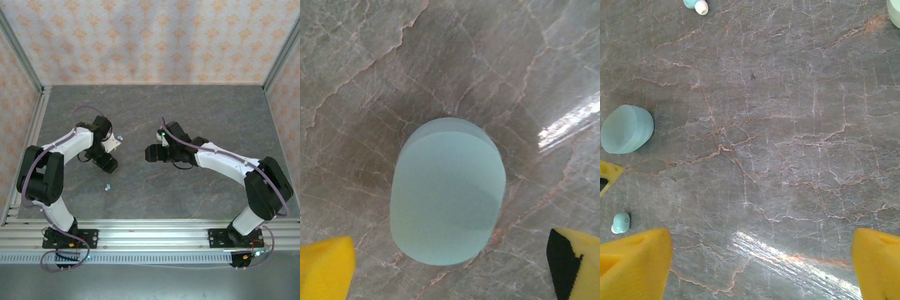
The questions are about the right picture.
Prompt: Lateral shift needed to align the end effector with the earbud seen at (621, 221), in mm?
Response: left by 147mm

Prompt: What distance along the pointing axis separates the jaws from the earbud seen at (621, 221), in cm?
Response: ~12.7cm

